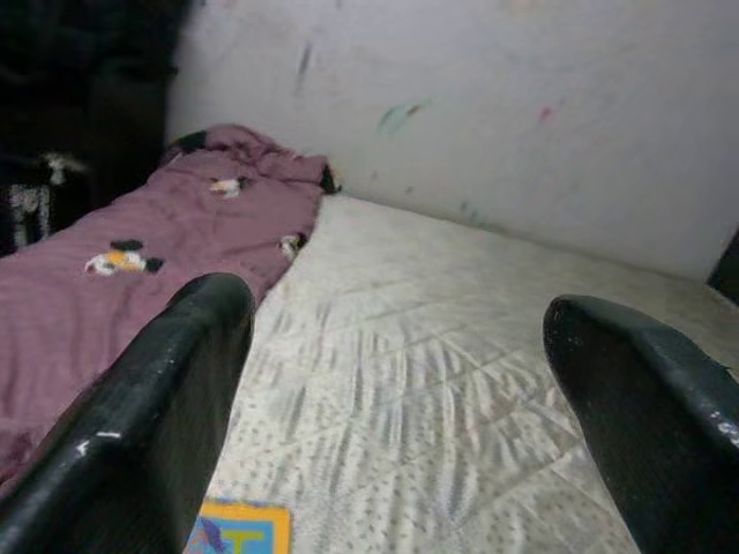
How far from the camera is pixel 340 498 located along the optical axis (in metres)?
0.51

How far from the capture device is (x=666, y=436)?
6.5 centimetres

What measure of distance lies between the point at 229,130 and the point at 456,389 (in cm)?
104.7

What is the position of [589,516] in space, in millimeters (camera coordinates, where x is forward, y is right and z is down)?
(561, 260, 289)

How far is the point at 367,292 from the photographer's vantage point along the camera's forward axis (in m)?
0.93

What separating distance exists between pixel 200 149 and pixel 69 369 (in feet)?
3.05

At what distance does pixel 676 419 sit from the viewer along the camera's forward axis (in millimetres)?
63

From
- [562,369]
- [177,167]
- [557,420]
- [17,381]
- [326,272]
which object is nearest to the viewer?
[562,369]

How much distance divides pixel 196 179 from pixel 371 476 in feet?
2.96

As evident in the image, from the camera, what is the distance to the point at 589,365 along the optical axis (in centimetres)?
8.6

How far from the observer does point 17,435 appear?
0.41 m

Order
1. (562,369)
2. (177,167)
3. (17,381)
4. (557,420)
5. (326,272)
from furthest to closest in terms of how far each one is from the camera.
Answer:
(177,167)
(326,272)
(557,420)
(17,381)
(562,369)

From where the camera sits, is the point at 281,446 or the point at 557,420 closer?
the point at 281,446

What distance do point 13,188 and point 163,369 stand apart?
142.0cm

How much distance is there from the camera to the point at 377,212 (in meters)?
1.38

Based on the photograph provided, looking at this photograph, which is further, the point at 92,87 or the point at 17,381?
the point at 92,87

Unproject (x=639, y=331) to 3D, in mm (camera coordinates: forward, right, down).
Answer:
(75, 43, 9)

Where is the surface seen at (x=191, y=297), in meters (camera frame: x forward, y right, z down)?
(0.085, -0.033, 0.004)

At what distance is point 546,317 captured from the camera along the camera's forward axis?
105 mm

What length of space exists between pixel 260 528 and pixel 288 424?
0.14 metres

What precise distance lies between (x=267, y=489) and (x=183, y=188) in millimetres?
817

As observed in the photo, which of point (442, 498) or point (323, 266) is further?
point (323, 266)

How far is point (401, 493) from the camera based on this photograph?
0.53 meters
